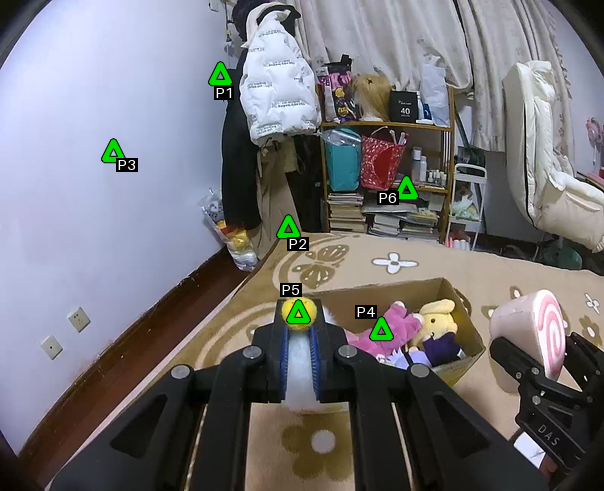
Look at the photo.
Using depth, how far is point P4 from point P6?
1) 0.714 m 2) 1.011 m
2)
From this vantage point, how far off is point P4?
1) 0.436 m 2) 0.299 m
2)
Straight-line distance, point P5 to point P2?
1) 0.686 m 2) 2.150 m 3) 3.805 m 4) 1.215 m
4)
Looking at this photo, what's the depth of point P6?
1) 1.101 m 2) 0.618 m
1)
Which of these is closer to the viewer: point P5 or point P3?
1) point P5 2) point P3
1)
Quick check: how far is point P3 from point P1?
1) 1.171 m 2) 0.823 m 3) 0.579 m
2)
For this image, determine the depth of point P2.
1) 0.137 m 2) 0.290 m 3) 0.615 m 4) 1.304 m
4)
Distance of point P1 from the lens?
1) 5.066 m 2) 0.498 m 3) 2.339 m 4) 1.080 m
4)
